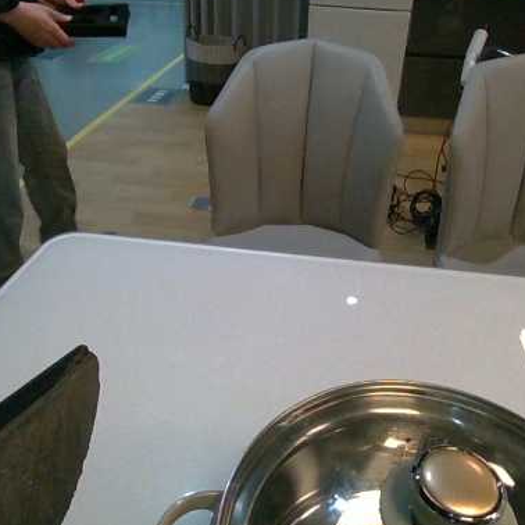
Give me the fingertip distance to the pot at (289, 497). (Unit: cm)
29.4 cm
Operator question: how far should I jog the arm left/right and up/down to center on the lid knob at (456, 493)? (Unit: cm)
7.9 cm right / 16.3 cm down
Let me know the depth of the lid knob at (456, 493). (Unit: cm)
26.5 cm
